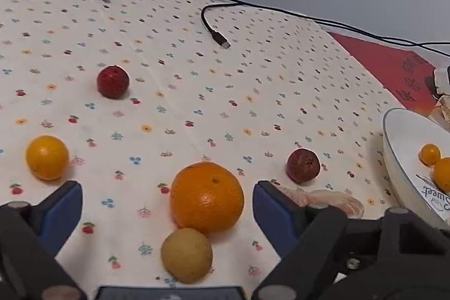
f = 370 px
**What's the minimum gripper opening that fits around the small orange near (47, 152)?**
1.0 in

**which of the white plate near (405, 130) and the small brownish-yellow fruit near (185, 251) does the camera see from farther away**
the white plate

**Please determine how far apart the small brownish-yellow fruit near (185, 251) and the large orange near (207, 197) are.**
1.2 in

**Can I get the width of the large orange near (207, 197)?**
1.6 in

